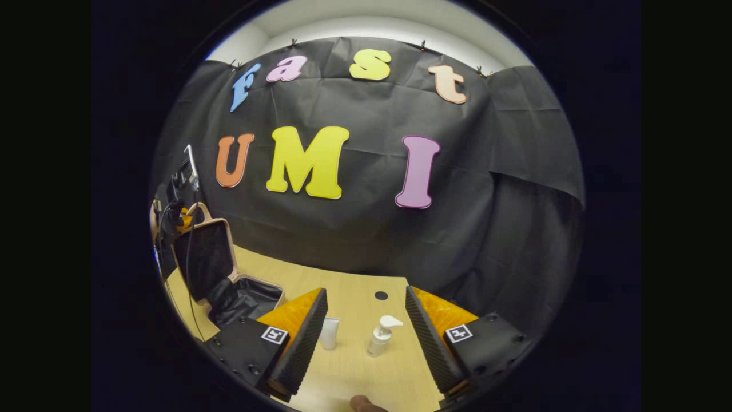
1. Say the depth of pixel <277, 205>. Give it in cm. Round it.
~74 centimetres.
2. which is deeper pixel <310, 126> or pixel <265, 302>
Pixel <310, 126>.
3. quick q: pixel <282, 266> under 100 centimetres from the cam? Answer yes or no.
Yes.
4. Guess how far pixel <365, 144> is from the lens. Give it in cm. Round it.
~68 centimetres.
5. Has pixel <354, 155> got more than 90 centimetres of space between it and the camera? Answer yes or no.
No.
